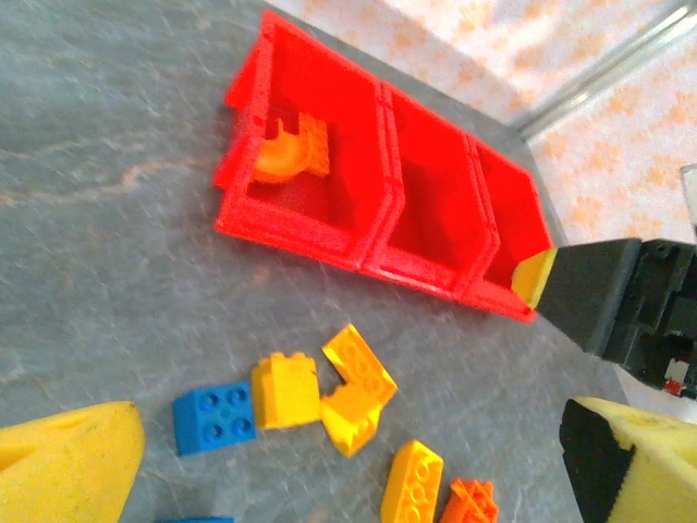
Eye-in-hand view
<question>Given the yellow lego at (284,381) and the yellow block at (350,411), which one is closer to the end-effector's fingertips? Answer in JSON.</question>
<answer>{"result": "yellow lego"}</answer>
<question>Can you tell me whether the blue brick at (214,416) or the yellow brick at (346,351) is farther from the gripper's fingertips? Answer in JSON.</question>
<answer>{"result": "yellow brick"}</answer>
